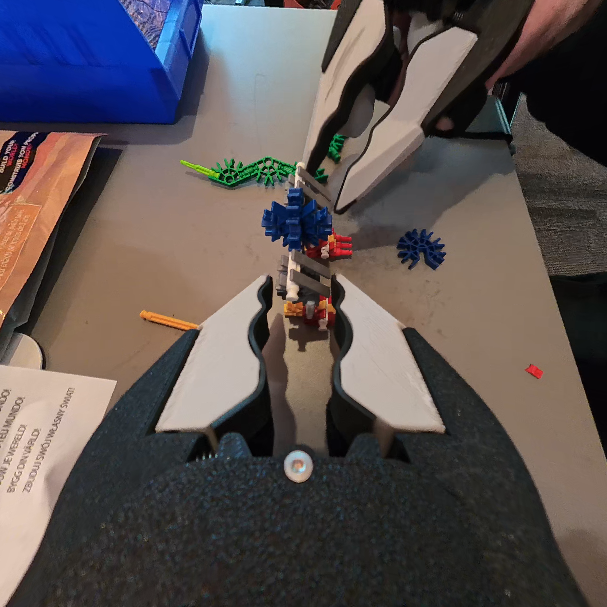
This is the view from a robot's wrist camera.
<question>Please report the distance between the lens and the grey table at (197, 246). Answer in cm.</question>
<answer>Approximately 21.2 cm.</answer>
<question>Need depth of point (440, 602) from the camera. Answer in cm.</question>
<answer>Around 3.6 cm.</answer>
<question>Is the multicoloured plastic rod-and-connector model at (297, 223) in excess of 30 cm from the lens?</question>
<answer>No</answer>
<question>From where this photo was taken, how far away is point (363, 83) in cm?</question>
<answer>16.1 cm from the camera.</answer>
<question>What depth does the camera see point (250, 224) at in cm?</question>
<answer>I'd say 22.0 cm.</answer>
<question>What's the distance to point (382, 174) from the camera position in cm?</question>
<answer>Roughly 15.8 cm.</answer>
<question>distance from camera to point (11, 233) in cm?</question>
<answer>I'd say 18.5 cm.</answer>
